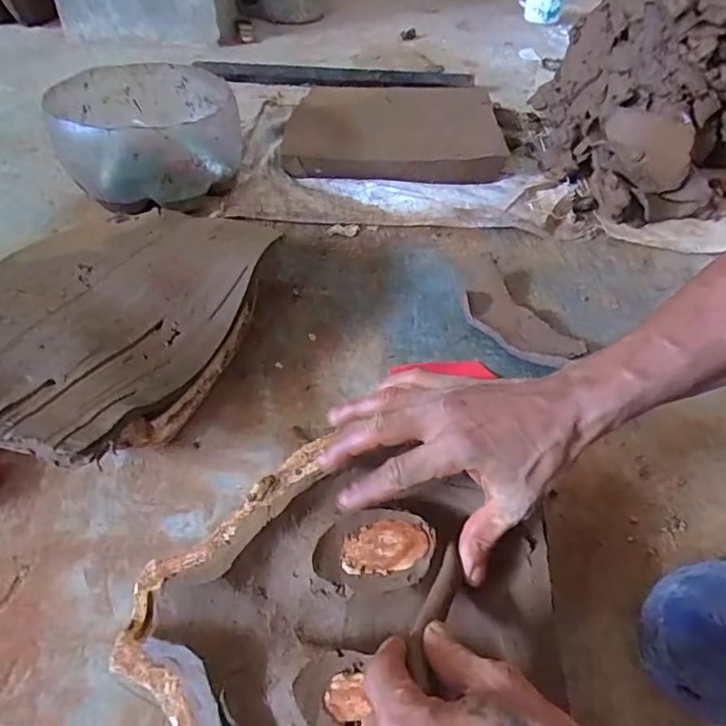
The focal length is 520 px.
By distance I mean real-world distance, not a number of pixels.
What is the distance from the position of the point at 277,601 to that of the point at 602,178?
71.7 centimetres

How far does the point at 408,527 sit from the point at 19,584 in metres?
0.289

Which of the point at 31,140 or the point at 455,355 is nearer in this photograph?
the point at 455,355

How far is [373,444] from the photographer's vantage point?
0.354 m

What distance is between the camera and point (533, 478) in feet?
1.074

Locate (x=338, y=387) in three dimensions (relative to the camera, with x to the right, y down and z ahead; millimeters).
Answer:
(-25, 25, 519)

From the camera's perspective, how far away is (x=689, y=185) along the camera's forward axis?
0.727 m

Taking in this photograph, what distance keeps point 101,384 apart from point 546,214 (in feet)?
1.946

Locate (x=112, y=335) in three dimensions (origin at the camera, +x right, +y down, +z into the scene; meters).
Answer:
(-0.221, -0.024, 0.458)

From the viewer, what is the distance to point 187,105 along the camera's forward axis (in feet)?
2.608

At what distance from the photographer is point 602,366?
1.132 ft

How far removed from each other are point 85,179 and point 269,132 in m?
0.339

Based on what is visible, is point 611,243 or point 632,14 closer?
point 611,243

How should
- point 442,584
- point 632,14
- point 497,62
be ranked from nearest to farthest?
point 442,584 < point 632,14 < point 497,62

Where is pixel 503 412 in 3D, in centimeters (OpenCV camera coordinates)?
(9.1, 3.2, 33.6)

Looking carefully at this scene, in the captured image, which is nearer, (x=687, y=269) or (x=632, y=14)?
(x=687, y=269)

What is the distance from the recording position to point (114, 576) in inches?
15.26

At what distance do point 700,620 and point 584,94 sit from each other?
816 mm

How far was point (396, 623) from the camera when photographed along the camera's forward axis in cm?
33.6

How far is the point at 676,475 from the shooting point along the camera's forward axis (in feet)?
1.523

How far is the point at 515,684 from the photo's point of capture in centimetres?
23.1

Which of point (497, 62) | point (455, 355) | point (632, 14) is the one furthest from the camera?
point (497, 62)

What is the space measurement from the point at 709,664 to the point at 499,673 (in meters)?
0.180
